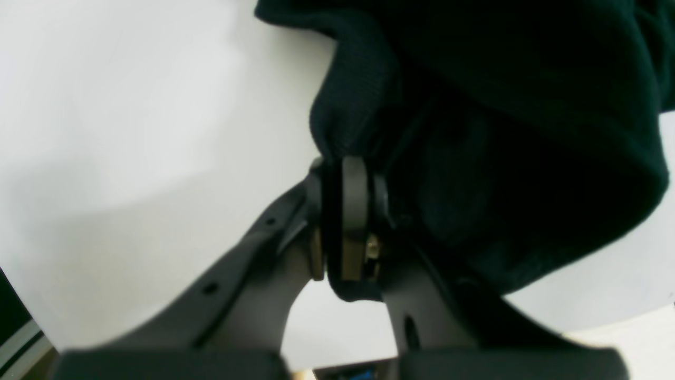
The z-distance from the camera to the surface at (119, 56) is 16.1 cm.
In this image, the depth of the surface at (128, 209) is roughly 20.1 cm.
The surface at (156, 165) is at a depth of 18.3 cm.
From the look of it, the surface at (131, 206) is 19.9 cm from the camera.
